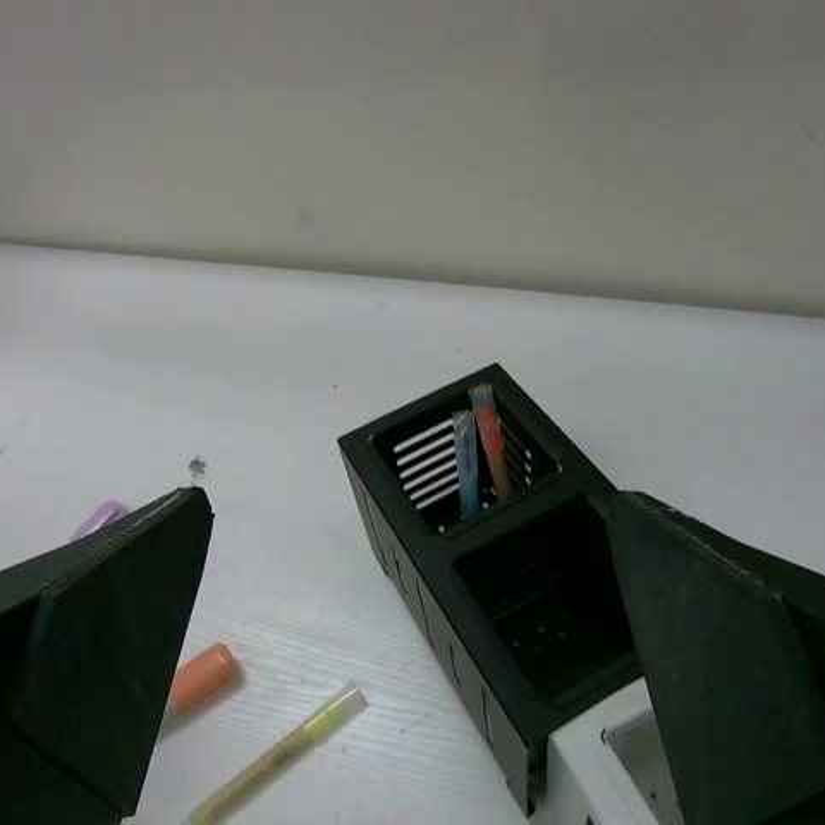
<question>If someone named the wrong side of the blue pen located at [463, 420] for the orange highlighter located at [213, 666] from the camera's view, which side would the error say: left or right?</question>
<answer>right</answer>
<question>Would the orange highlighter located at [213, 666] have a smaller row number than the blue pen located at [463, 420] in an image array where row 0 is the top?</question>
<answer>no</answer>
<question>A mislabeled point sits on the yellow highlighter located at [348, 703] although it was supposed to mark the orange highlighter located at [213, 666]. Is the mistake an offset to the left or right?</question>
<answer>right</answer>
